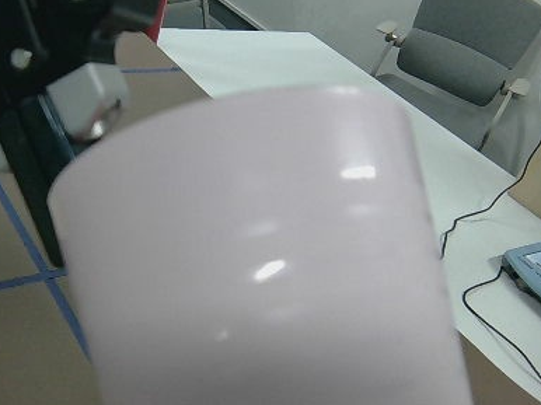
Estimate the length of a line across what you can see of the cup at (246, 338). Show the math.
True span ~ 6.7 cm
Endpoints: (96, 372), (447, 294)
Apparent span = sqrt((447 - 96)**2 + (372 - 294)**2) = 360 px
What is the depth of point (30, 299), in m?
0.60
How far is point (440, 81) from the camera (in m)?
2.56
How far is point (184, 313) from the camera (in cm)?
10.7
